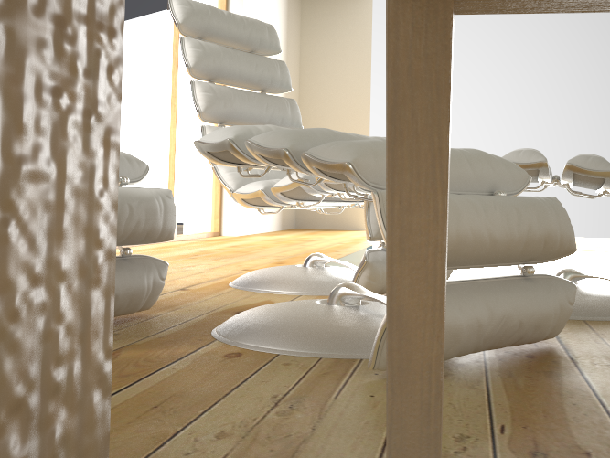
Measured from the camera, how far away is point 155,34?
4.88 metres

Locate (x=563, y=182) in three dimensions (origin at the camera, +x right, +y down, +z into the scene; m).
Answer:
(0.68, -0.12, 2.10)

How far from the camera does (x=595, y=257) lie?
463 cm

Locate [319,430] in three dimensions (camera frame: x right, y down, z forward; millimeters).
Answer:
(18, 245, 1012)

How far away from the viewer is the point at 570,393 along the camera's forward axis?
1.23 m

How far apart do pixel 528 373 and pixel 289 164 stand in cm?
55

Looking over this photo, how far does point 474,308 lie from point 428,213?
3.24 feet

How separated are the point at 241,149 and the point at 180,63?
3.84 meters

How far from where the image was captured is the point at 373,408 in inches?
44.2

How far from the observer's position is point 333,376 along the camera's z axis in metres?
1.32

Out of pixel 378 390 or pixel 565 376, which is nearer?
pixel 378 390

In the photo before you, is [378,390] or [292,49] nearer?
[378,390]

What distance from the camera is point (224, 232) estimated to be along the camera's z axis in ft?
20.4

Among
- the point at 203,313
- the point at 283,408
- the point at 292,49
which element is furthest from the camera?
the point at 292,49

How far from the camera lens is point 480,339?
1.40 metres

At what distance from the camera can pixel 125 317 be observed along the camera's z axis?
1.90m

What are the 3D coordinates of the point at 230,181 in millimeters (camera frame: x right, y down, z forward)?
(-233, -150, 2555)

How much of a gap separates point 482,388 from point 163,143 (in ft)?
13.3

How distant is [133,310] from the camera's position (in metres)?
1.82

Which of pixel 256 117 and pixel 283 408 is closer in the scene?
pixel 283 408

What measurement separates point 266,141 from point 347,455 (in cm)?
73

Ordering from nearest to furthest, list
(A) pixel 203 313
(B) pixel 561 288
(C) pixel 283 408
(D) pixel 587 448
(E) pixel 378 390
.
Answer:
1. (D) pixel 587 448
2. (C) pixel 283 408
3. (E) pixel 378 390
4. (B) pixel 561 288
5. (A) pixel 203 313

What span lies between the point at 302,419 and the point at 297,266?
5.28 feet
